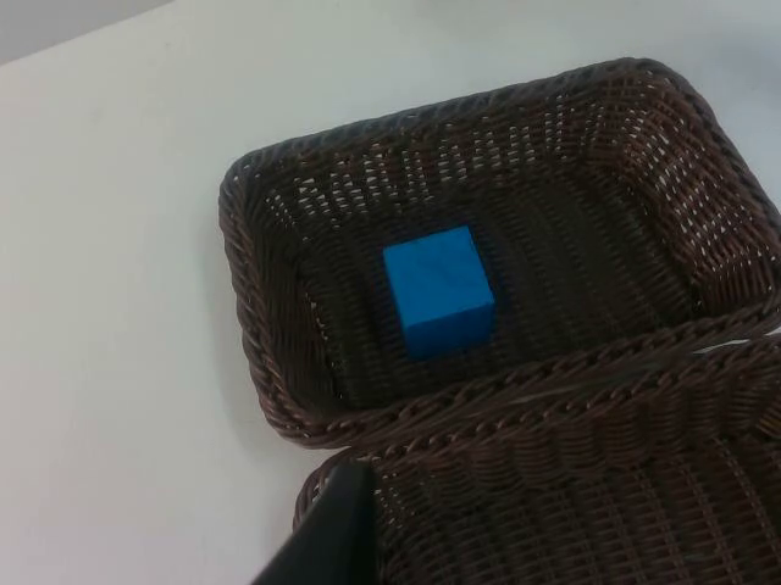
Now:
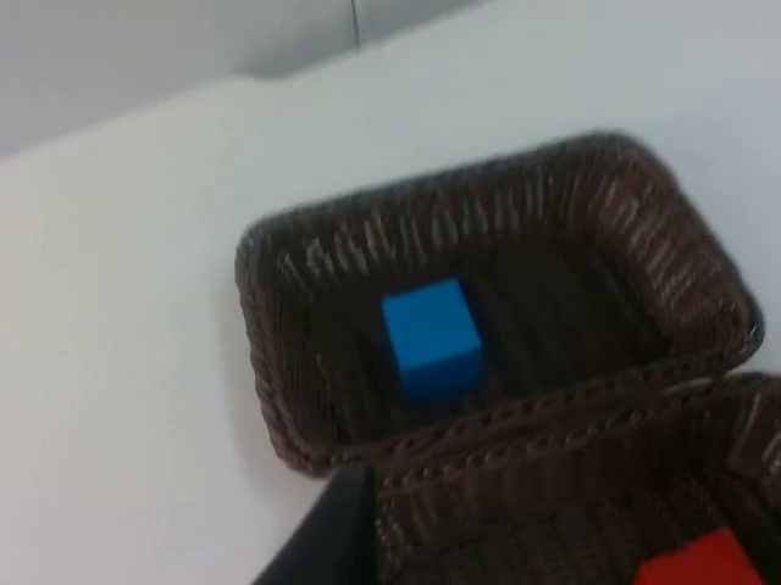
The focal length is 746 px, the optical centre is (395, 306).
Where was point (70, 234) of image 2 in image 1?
[37, 165]
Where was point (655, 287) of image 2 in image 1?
[685, 231]
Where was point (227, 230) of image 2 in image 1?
[211, 163]
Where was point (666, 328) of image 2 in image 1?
[695, 277]
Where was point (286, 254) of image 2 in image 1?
[275, 193]
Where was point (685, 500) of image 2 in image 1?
[710, 467]
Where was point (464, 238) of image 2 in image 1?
[474, 174]
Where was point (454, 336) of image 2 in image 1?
[464, 289]
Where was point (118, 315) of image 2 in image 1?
[93, 256]
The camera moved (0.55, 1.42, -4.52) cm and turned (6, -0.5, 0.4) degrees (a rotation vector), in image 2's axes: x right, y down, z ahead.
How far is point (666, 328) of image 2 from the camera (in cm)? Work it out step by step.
In image 1: (695, 277)
Lens distortion: small
With the camera's turn undone = (695, 277) rotated by (-6, 0.5, -0.4) degrees = (703, 353)
Shift in x = 703 − 666 = 37 px
Pixels from centre = 703 − 395 = 308 px
Depth = (focal length × move right − pixels from centre × move ahead) / shift = (746 × 0.55 − 308 × (-4.52)) / 37 = (410.3 − (-1392.16)) / 37 = 1802.46 / 37 = 48.7 cm
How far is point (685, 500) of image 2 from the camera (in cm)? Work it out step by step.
In image 1: (710, 467)
Lens distortion: small
With the camera's turn undone = (710, 467) rotated by (-6, 0.5, -0.4) degrees = (728, 549)
Shift in y = 549 − 500 = 49 px
Pixels from centre = 549 − 306 = 243 px
Depth = (focal length × move down − pixels from centre × move ahead) / shift = (746 × 1.42 − 243 × (-4.52)) / 49 = (1059.32 − (-1098.36)) / 49 = 2157.68 / 49 = 44.0 cm
